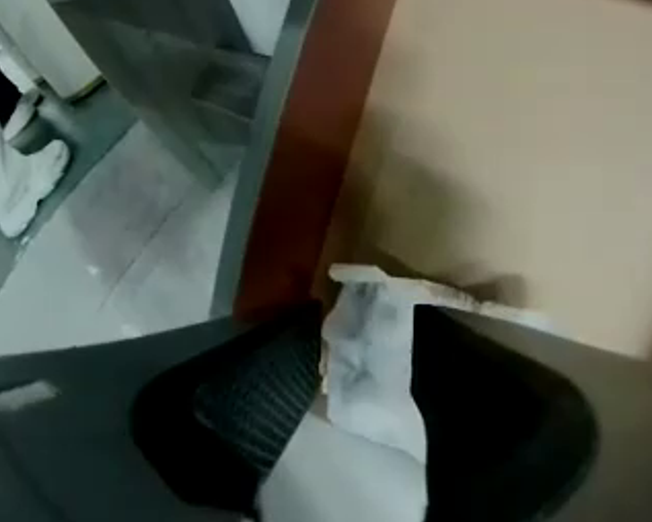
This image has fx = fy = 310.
Tell which is farther away: the open drawer at (578, 155) or the spot at pixel (93, 66). Return JSON.
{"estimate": "spot at pixel (93, 66)"}
Tell which is farther away: the spot at pixel (517, 181) or the spot at pixel (140, 218). Return JSON.
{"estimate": "spot at pixel (140, 218)"}
Tell which is farther away: the spot at pixel (628, 173) or the spot at pixel (319, 222). Return JSON.
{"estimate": "spot at pixel (319, 222)"}
Find the depth of the spot at pixel (282, 40). Give it in cm. Return JSON.
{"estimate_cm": 8.4}
Tell me the distance from the viewpoint to the spot at pixel (613, 56). Give it in cm. Return JSON.
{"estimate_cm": 6.9}
How far is the open drawer at (578, 155) away from the spot at pixel (140, 218) in cm? Return JSON.
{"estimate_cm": 94.0}
